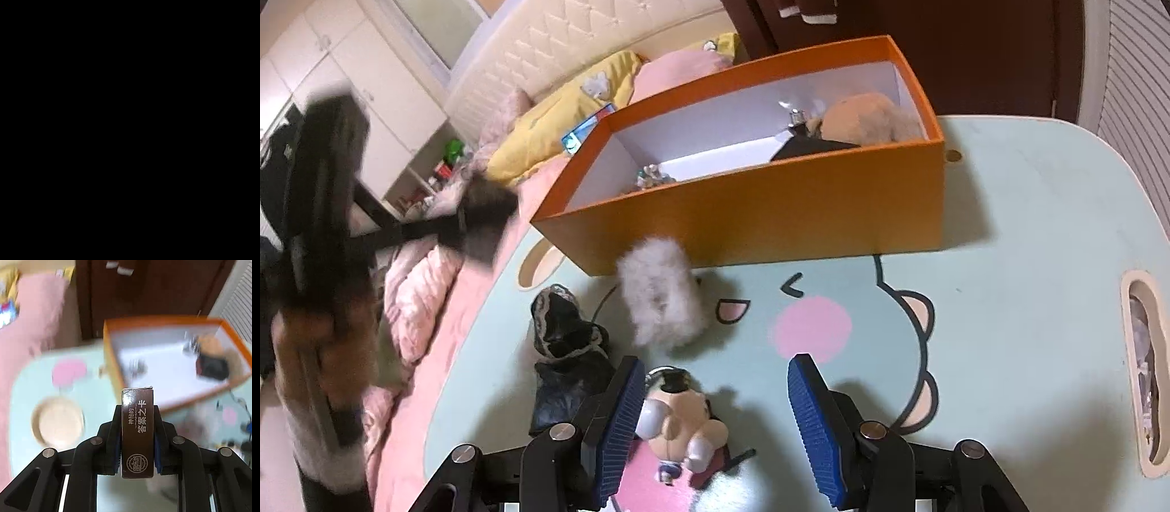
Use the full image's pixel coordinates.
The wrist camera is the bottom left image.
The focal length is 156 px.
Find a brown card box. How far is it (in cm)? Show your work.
Pixel: (137, 429)
Opposite edges: (121, 432), (154, 432)
Size in pixels = 154 - 121 = 33 px
Physical size ≈ 1.8 cm
Distance from the camera = focal length × physical size / size in pixels = 156 × 1.8 / 33 = 8.5 cm
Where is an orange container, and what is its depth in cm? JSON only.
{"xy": [242, 350], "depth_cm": 24.6}
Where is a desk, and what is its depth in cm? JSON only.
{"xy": [29, 383], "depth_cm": 21.0}
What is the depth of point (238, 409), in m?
0.234
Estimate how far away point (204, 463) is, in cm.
6.2
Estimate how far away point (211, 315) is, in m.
0.876
